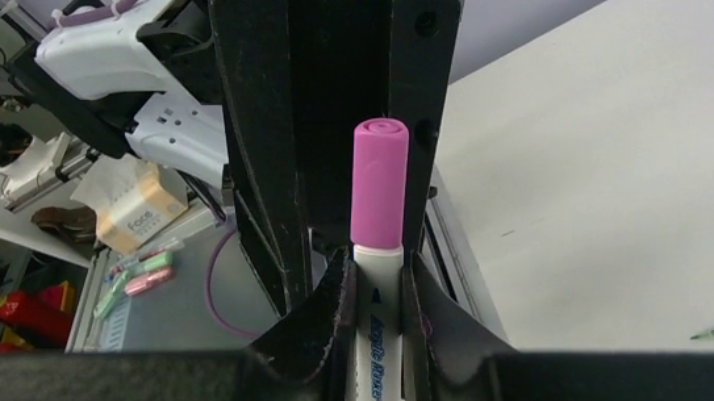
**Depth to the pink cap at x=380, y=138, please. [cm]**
11.4cm

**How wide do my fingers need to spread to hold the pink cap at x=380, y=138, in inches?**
0.5in

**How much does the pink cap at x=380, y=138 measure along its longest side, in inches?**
1.2in

